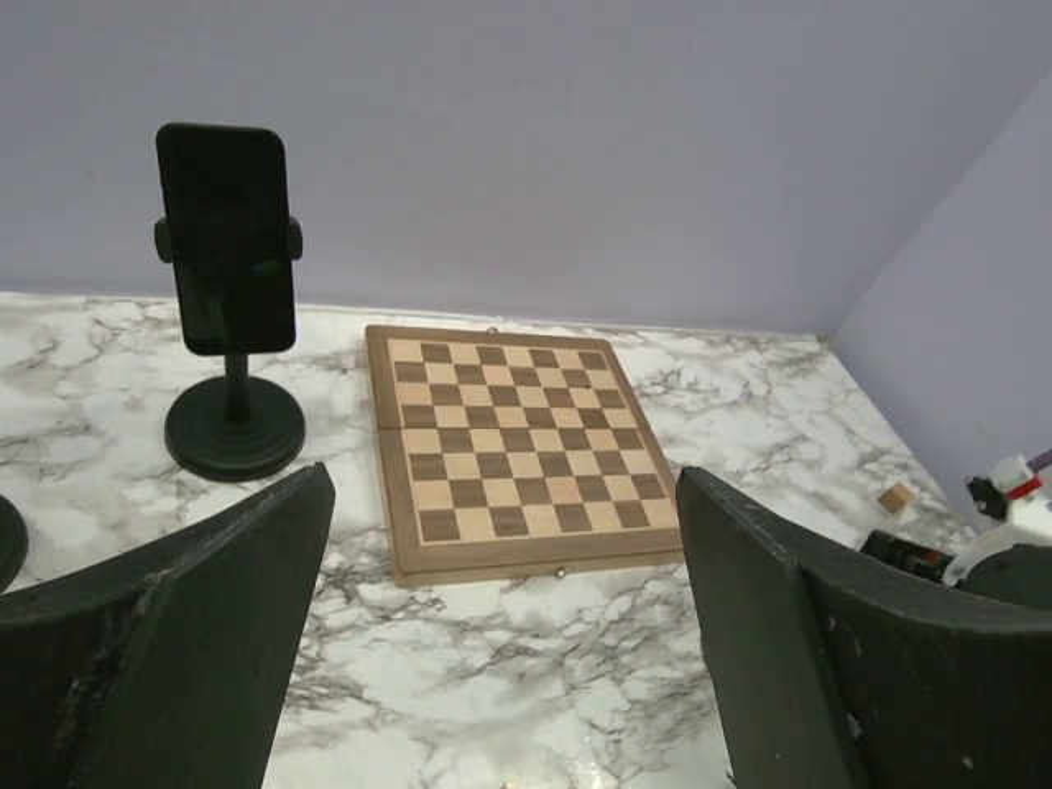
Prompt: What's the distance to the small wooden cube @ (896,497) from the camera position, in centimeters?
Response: 75.1 centimeters

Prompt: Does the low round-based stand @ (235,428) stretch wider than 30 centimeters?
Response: Nope

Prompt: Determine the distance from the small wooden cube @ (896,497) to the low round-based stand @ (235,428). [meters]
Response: 0.717 meters

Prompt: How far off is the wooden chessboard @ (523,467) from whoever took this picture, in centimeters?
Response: 60.2 centimeters

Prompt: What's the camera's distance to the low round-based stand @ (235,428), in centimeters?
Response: 54.4 centimeters

